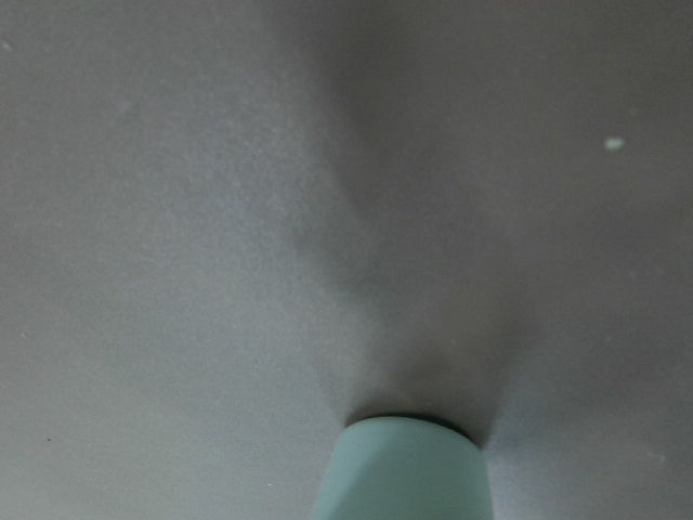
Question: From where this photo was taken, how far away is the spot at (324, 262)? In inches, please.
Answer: Somewhere near 5.0 in.

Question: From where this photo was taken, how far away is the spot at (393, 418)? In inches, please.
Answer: Somewhere near 7.2 in.

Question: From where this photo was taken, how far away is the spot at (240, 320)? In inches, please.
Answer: Somewhere near 6.1 in.

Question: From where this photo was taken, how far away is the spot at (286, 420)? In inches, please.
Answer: Somewhere near 8.2 in.

